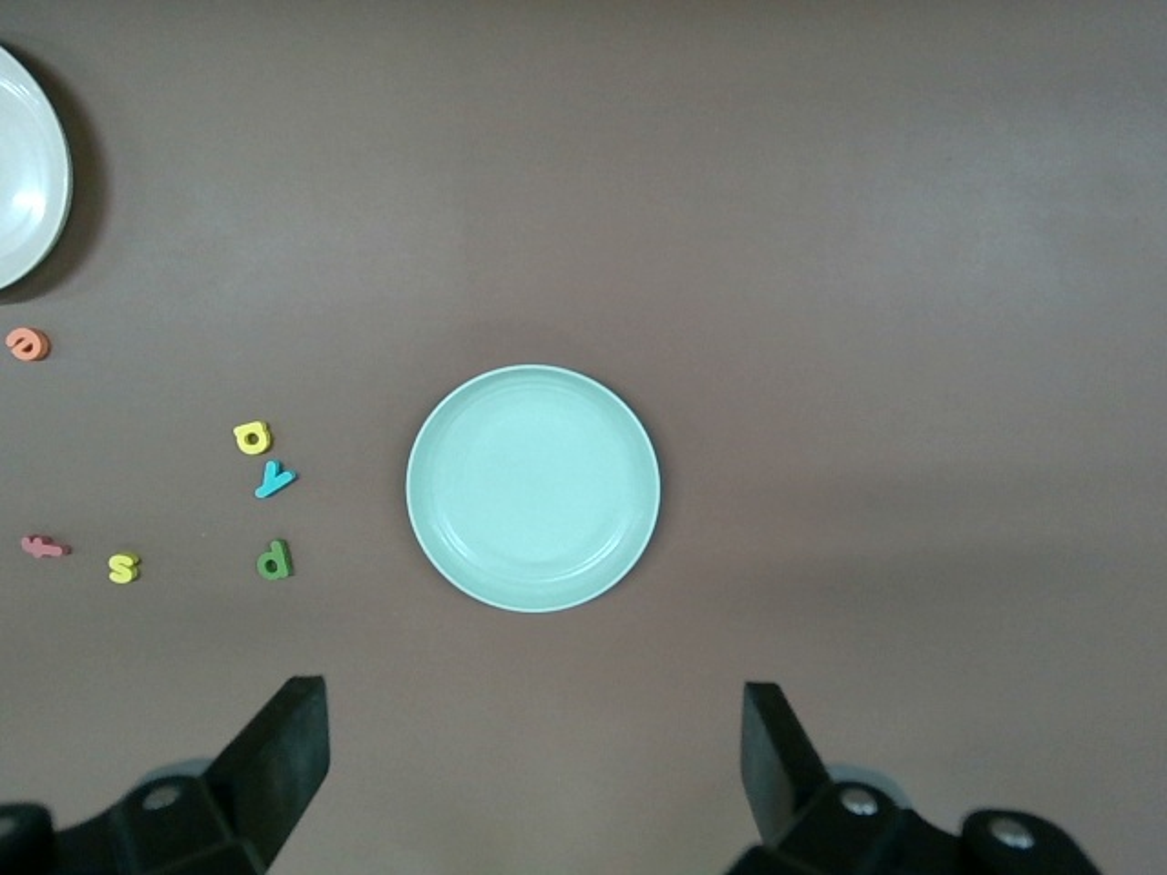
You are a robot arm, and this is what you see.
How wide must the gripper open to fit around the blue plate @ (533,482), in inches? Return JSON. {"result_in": 7.8}
